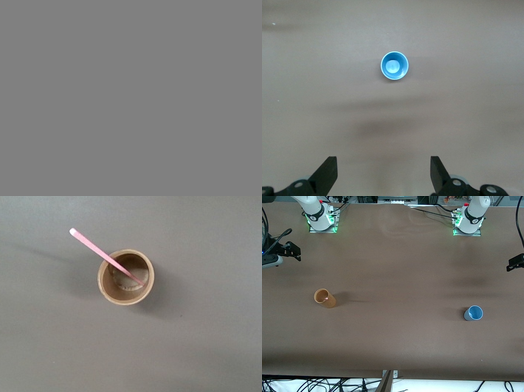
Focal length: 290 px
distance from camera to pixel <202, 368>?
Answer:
0.555 m
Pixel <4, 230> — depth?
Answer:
0.542 m
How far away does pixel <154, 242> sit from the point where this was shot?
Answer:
0.530 m
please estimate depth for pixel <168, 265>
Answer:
0.534 m
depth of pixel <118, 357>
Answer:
0.561 m
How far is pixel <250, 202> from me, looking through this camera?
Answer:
0.512 m
